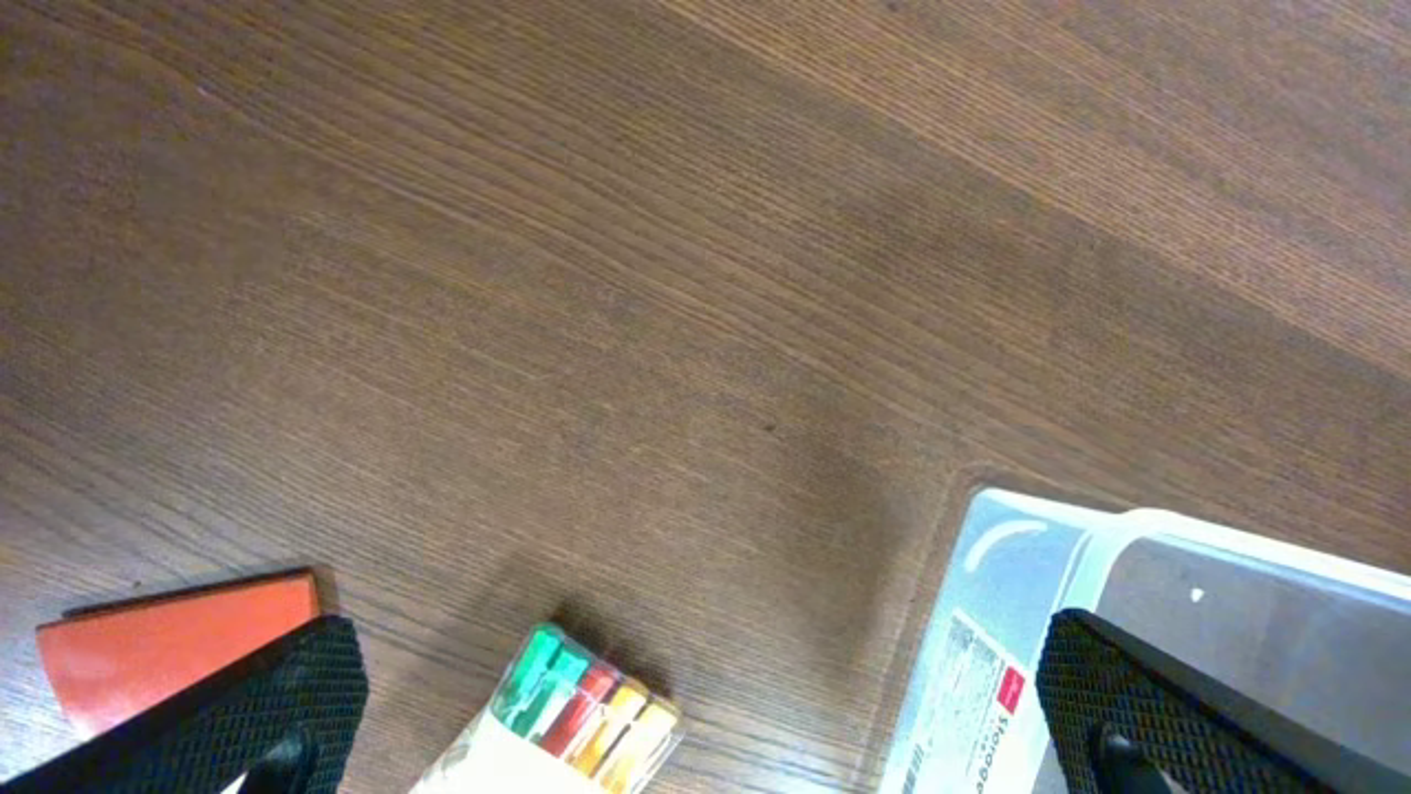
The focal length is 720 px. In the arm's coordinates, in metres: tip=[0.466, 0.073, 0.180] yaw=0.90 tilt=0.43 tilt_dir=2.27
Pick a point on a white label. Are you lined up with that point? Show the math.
White label: pixel (977, 682)
Going straight down, the gripper lands at: (660, 466)
Offset right in the picture ≈ 0.105 m
Offset up in the picture ≈ -0.067 m
Picture right, in the arm's axes = (cos(yaw), sin(yaw)) = (cos(0.90), sin(0.90)) = (0.622, 0.783)
Picture up, in the arm's axes = (-sin(yaw), cos(yaw)) = (-0.783, 0.622)
Move = offset right × picture right + offset up × picture up = 0.105 × (0.622, 0.783) + (-0.067) × (-0.783, 0.622) = (0.118, 0.041) m
New position = tip + move = (0.466, 0.073) + (0.118, 0.041) = (0.584, 0.114) m
Distance to move = √(0.118² + 0.041²) = 0.125 m
Lined up (within 0.02 m)? 0.125 ≥ 0.02, so no
